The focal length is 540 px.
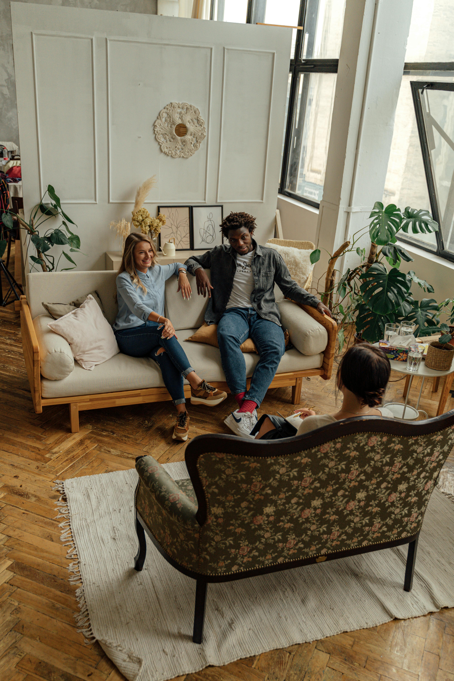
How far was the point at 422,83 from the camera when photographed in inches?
171

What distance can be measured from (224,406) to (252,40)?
3.39 meters

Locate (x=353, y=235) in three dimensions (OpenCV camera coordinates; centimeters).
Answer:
(115, -95, 488)

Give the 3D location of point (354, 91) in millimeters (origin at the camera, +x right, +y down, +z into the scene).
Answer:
(1059, -2077, 4492)

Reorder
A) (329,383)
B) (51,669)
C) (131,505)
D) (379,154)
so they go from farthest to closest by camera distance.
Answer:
1. (379,154)
2. (329,383)
3. (131,505)
4. (51,669)

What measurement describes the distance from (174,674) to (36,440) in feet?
5.33

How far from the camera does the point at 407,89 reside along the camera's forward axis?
4703 millimetres

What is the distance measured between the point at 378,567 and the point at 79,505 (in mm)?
1409

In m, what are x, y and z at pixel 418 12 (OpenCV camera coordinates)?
(1.61, -2.75, 4.52)

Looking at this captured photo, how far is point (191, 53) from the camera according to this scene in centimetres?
473

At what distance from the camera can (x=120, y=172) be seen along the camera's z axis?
484cm

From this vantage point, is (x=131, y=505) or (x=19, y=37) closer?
(x=131, y=505)

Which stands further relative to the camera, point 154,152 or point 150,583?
point 154,152

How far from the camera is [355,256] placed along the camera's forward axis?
510 cm

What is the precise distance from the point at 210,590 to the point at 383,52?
429 centimetres

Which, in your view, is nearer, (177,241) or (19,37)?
(19,37)

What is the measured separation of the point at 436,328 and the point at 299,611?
7.38 feet

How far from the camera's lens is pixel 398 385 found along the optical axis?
4.08 meters

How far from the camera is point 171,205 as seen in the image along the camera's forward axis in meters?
5.11

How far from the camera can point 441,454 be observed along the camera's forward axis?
192 cm

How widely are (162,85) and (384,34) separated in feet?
6.23

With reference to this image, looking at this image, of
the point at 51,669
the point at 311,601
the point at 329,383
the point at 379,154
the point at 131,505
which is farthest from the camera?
the point at 379,154

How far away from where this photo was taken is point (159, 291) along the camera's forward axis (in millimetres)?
3537
